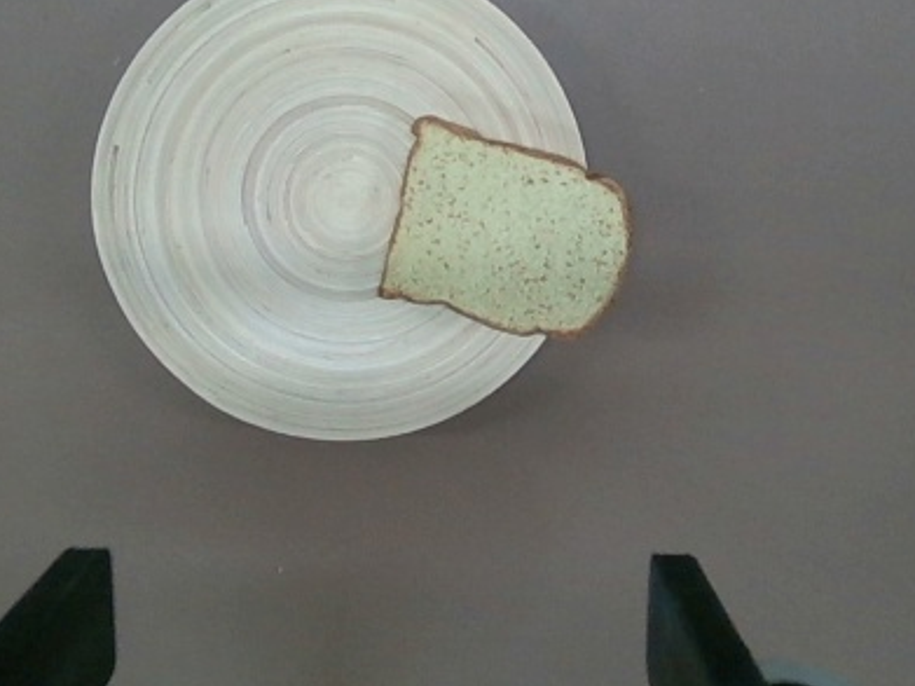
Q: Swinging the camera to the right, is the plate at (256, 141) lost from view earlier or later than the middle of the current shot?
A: earlier
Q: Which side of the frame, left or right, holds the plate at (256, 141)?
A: left
